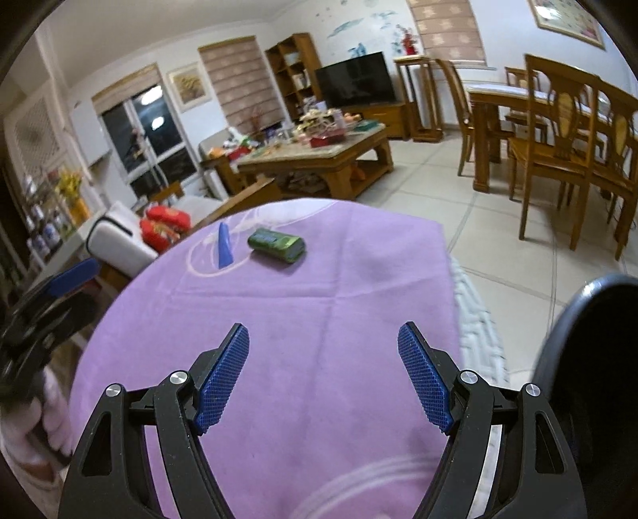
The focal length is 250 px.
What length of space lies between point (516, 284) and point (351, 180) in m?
1.381

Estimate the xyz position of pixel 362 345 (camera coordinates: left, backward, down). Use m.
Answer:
(-0.030, -0.170, 0.055)

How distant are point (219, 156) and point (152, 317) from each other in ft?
9.411

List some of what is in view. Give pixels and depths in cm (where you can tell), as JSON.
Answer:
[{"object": "green packet", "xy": [276, 244], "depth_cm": 27.2}, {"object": "smaller blue stick", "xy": [225, 252], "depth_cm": 32.5}, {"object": "black bin", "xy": [590, 359]}, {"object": "purple cloth", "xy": [319, 319], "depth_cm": 20.1}]

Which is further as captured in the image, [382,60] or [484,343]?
[382,60]

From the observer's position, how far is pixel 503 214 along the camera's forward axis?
1228 millimetres

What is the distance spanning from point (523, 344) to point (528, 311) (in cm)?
17.4

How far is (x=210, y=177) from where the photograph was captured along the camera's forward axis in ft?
8.741

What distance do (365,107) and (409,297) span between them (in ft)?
10.843

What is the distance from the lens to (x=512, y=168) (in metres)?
1.185

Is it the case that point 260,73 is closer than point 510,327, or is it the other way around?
point 510,327

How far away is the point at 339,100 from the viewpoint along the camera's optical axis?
296.5 cm

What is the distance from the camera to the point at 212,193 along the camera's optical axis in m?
2.948

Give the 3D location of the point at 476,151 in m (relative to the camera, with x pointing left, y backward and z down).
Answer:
(-1.074, -1.313, -0.808)

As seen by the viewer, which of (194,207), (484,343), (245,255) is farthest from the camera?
(194,207)

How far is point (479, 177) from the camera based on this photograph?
1417mm

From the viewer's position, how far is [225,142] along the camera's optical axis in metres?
2.844

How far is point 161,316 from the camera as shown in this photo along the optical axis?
0.886ft
